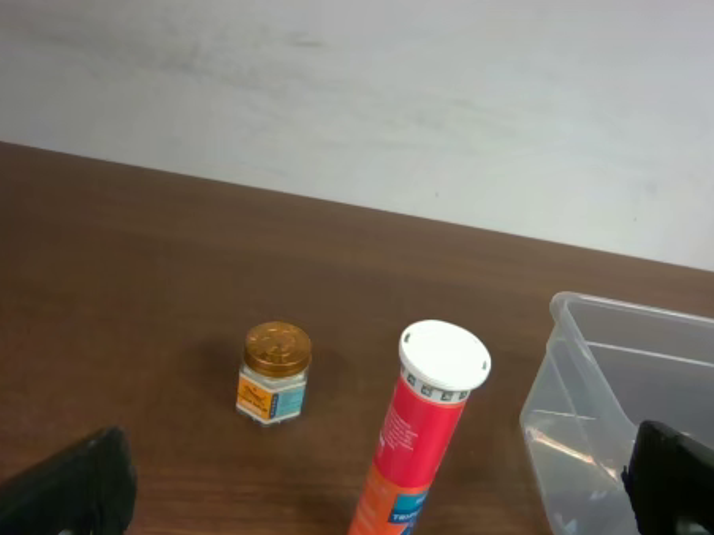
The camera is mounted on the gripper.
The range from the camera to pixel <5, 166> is 54.2cm.
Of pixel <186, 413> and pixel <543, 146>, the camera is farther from pixel <543, 146>.
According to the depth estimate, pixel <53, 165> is 56.8cm from the camera.
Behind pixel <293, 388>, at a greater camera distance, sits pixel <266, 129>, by 28.3cm.
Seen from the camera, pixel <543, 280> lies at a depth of 56.5cm.
